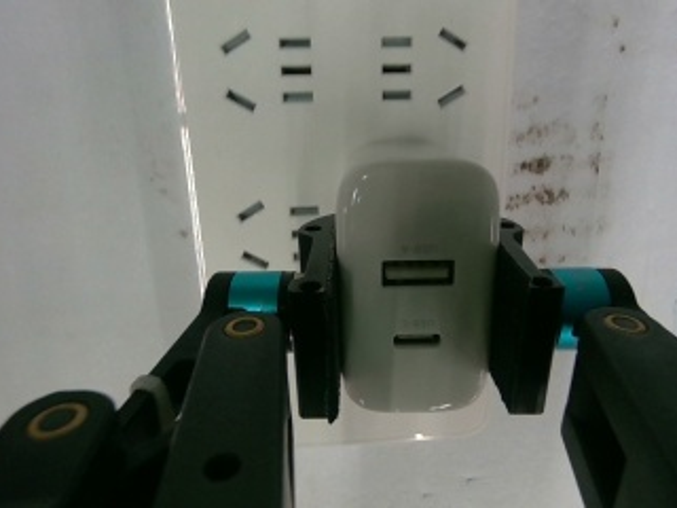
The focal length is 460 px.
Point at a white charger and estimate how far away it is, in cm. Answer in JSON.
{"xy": [419, 197], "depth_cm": 8.9}
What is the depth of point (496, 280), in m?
0.097
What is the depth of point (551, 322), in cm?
8.3
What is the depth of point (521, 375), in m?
0.087
